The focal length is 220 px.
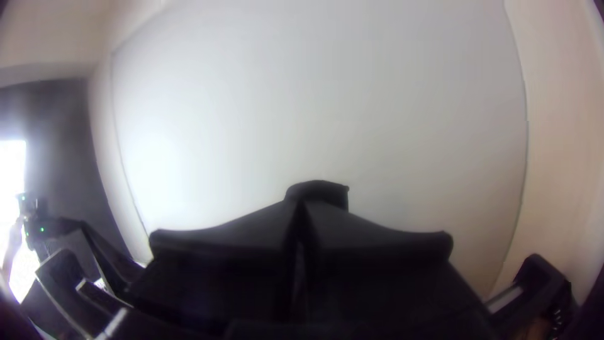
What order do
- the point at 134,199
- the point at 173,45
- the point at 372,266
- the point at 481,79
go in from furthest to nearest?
the point at 134,199 → the point at 173,45 → the point at 481,79 → the point at 372,266

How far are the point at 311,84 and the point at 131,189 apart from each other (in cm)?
114.3

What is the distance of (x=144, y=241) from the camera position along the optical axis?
1031 mm

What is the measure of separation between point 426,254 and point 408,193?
23.98 inches

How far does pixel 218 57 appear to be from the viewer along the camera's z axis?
62.6 cm

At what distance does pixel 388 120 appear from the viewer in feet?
1.77

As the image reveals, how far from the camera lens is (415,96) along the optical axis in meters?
0.51

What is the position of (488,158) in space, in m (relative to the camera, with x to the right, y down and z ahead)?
(0.570, 0.045, 0.478)

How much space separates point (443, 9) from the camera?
42.7 cm

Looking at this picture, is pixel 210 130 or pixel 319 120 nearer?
pixel 319 120

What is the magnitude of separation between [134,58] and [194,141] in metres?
0.58

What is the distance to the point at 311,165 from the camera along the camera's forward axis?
2.028ft

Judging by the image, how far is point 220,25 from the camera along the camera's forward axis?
60.3 centimetres

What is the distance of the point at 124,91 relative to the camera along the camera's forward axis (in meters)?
0.80

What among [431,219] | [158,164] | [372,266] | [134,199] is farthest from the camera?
[134,199]

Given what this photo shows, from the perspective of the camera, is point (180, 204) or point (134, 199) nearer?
point (180, 204)

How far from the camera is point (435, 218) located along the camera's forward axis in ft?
1.81

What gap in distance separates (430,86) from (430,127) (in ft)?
0.37

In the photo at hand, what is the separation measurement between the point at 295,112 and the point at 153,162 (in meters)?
0.71

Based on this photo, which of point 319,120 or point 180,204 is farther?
point 180,204

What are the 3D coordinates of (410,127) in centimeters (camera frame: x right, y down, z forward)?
(29.0, -4.5, 52.9)

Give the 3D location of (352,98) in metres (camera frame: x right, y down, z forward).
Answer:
(0.132, -0.121, 0.552)

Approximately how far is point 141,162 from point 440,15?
1.34 metres
